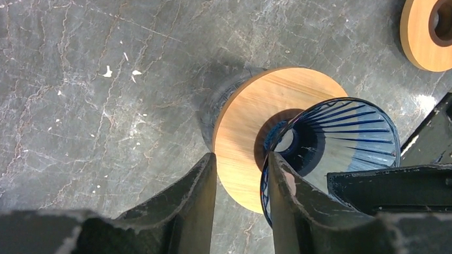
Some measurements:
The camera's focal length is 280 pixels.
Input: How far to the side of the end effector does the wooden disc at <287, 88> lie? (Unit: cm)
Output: Right: 3.4 cm.
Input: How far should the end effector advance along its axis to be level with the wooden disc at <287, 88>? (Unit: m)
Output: 0.069 m.
